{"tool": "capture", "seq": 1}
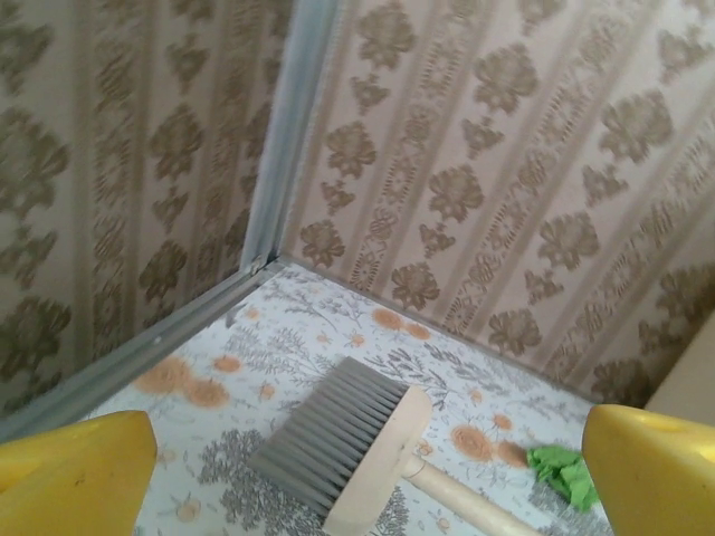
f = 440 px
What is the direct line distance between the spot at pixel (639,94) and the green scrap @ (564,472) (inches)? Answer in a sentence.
A string stretched from the spot at pixel (639,94) to the green scrap @ (564,472) would measure 14.7in.
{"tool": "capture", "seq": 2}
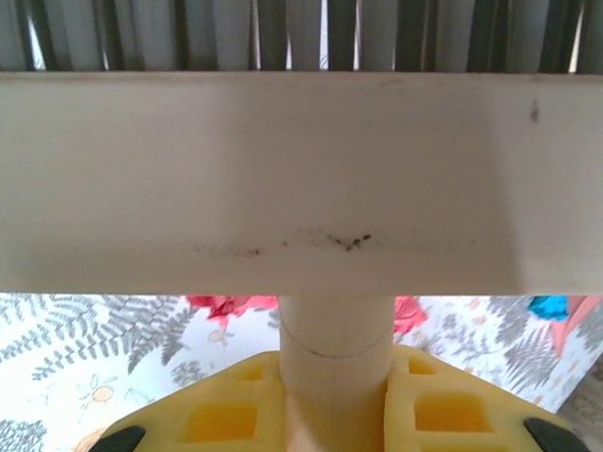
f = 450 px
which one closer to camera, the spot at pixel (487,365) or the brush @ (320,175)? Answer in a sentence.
Comparing the spot at pixel (487,365) with the brush @ (320,175), the nearer to the camera is the brush @ (320,175).
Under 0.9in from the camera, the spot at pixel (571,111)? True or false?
False
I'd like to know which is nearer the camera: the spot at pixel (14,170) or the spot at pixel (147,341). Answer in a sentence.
Weighing the spot at pixel (14,170) against the spot at pixel (147,341) for camera distance, the nearer is the spot at pixel (14,170).
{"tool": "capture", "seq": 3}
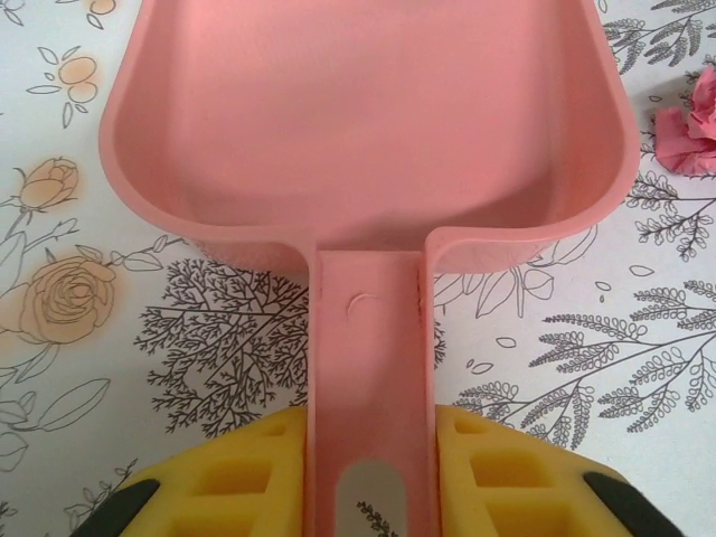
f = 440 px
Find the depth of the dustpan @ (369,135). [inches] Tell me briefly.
The dustpan @ (369,135) sits 5.5in from the camera.
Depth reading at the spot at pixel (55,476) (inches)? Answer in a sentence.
From the lens, the spot at pixel (55,476) is about 4.4in away.
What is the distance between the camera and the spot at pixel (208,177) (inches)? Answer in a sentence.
The spot at pixel (208,177) lies at roughly 5.3in from the camera.
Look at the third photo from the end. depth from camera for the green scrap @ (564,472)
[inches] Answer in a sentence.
The distance between the lens and the green scrap @ (564,472) is 14.6in.
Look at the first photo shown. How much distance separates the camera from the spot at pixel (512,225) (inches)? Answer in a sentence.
The spot at pixel (512,225) appears at a camera distance of 20.4in.
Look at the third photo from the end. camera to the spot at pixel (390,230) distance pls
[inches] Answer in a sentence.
By my estimate, the spot at pixel (390,230) is 22.5in from the camera.
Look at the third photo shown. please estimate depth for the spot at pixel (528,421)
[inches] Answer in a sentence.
The range from the camera to the spot at pixel (528,421) is 4.6in.
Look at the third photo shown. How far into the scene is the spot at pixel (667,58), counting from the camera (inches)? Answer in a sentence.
The range from the camera to the spot at pixel (667,58) is 6.1in.
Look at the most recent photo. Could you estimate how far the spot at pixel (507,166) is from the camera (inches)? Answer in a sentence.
The spot at pixel (507,166) appears at a camera distance of 5.4in.
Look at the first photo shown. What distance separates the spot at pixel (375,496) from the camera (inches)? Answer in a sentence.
The camera is separated from the spot at pixel (375,496) by 11.9in.
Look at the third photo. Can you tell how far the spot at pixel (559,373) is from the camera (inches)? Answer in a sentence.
The photo places the spot at pixel (559,373) at a depth of 4.7in.
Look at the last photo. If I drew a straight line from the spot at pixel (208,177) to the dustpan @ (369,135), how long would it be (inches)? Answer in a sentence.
Going straight from the spot at pixel (208,177) to the dustpan @ (369,135) covers 2.1in.
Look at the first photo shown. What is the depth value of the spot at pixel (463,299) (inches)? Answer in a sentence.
From the lens, the spot at pixel (463,299) is about 22.5in away.
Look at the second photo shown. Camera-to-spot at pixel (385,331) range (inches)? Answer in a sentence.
The camera sees the spot at pixel (385,331) at a depth of 2.8in.
